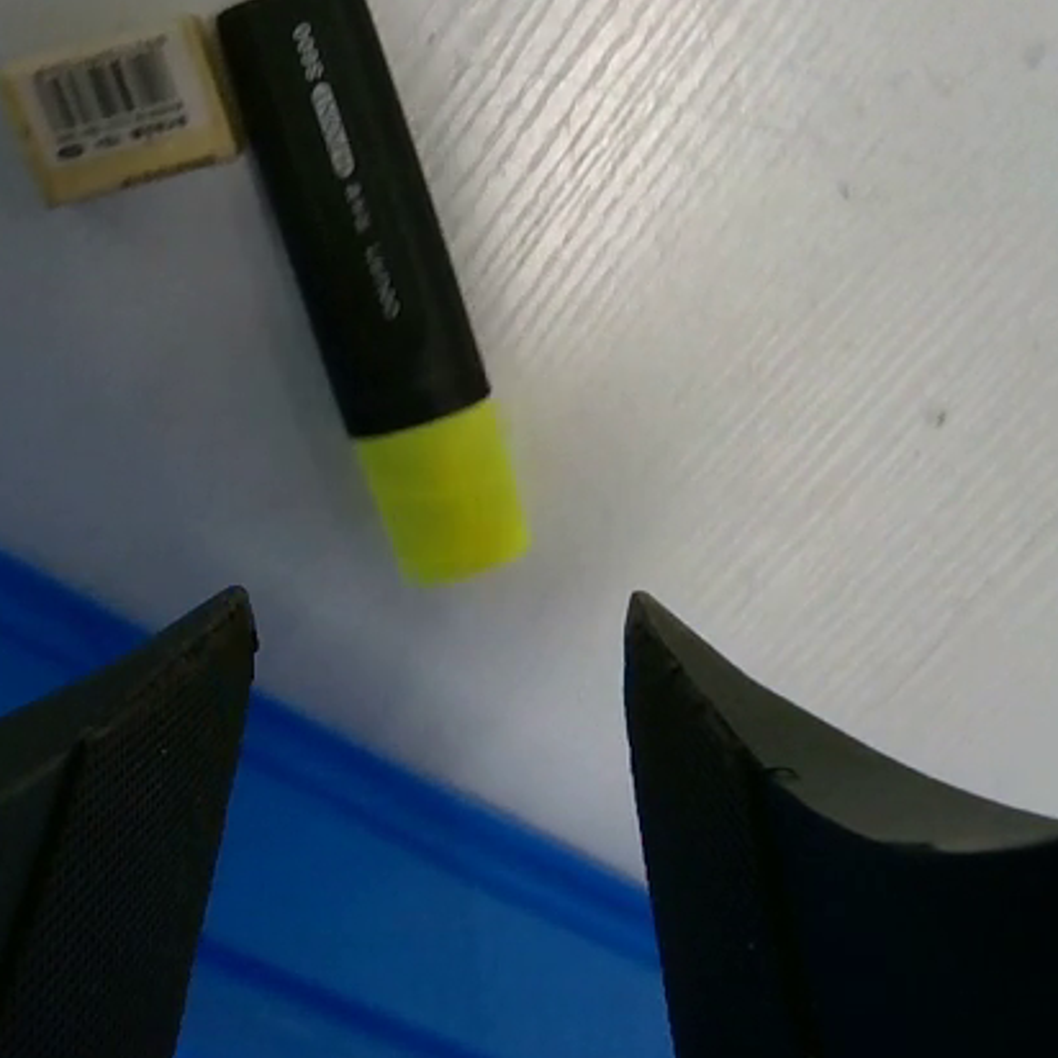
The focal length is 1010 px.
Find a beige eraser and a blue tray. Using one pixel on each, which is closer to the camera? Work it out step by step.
Beige eraser: pixel (119, 114), depth ≈ 15.5 cm
Blue tray: pixel (404, 943), depth ≈ 17.5 cm
Depths: 15.5 < 17.5
Closer to the camera: beige eraser
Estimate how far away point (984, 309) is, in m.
0.200
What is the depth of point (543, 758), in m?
0.230
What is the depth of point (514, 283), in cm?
18.6
